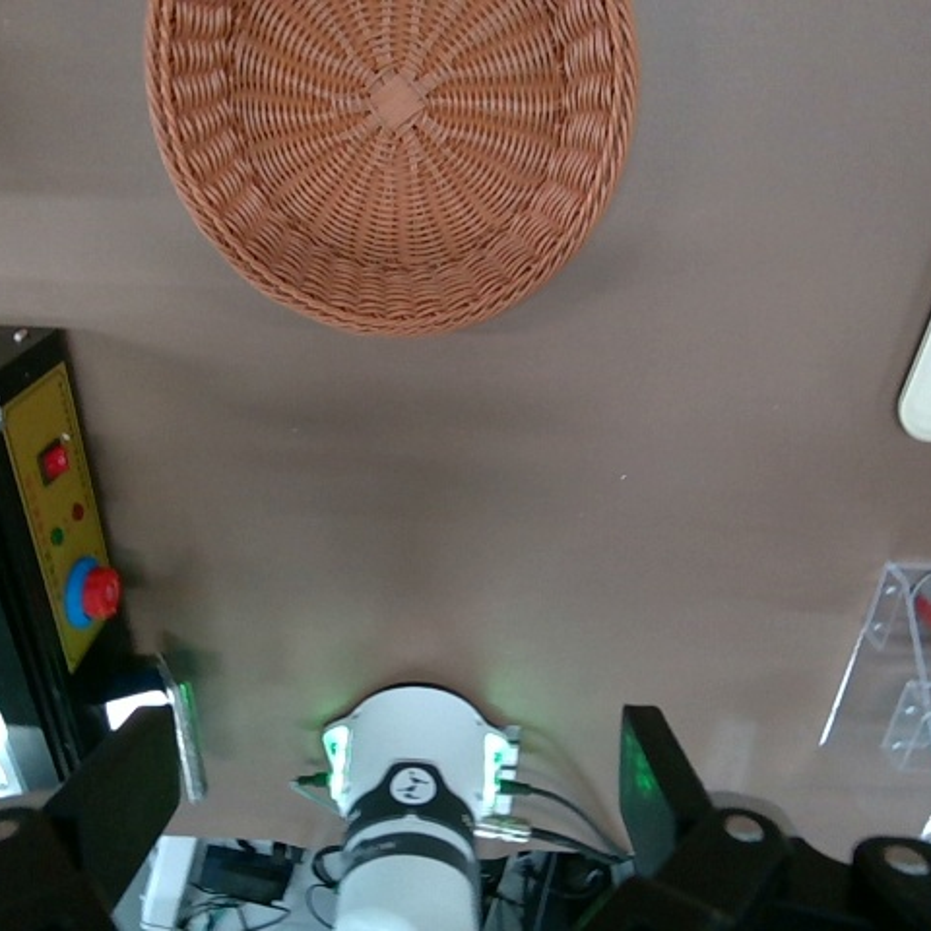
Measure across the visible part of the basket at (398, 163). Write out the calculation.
Real size ≈ 28.3 cm
Opposite edges: (167, 167), (621, 167)
Size in pixels = 621 - 167 = 454 px
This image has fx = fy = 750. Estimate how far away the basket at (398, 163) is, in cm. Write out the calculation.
Distance = focal length × real size / size in pixels = 750 × 28.3 / 454 = 46.8 cm
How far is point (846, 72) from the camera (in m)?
0.49
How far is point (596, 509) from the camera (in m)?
0.66
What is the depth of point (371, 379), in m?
0.60
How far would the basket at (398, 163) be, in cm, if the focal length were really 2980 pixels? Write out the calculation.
Distance = focal length × real size / size in pixels = 2980 × 28.3 / 454 = 185.8 cm
